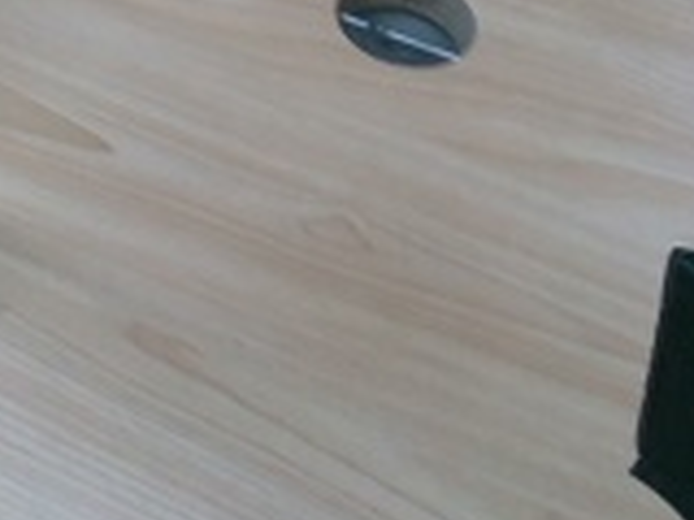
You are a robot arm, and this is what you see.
### Could you figure out which of the point at (513, 166) and the point at (448, 361) is farther away?
The point at (513, 166) is more distant.

### So how far away from us is the point at (162, 448) in this picture (centimetres)? A rough figure will do.
The camera is 23 centimeters from the point at (162, 448).

### Tell me the distance from the viewpoint to the point at (474, 409). Measure in centimetres. A rough figure will do.
Roughly 26 centimeters from the viewpoint.

### how far is it the point at (548, 409) to the point at (297, 253)
Measure in centimetres. A rough figure will do.
Roughly 8 centimeters in a straight line.

### What's the distance to the point at (297, 253) from the camera position (centimetres)? A rough figure will do.
It's about 27 centimeters away.

### Report the depth value at the point at (605, 496). Measure in centimetres. A rough figure will do.
The point at (605, 496) sits about 25 centimeters away.

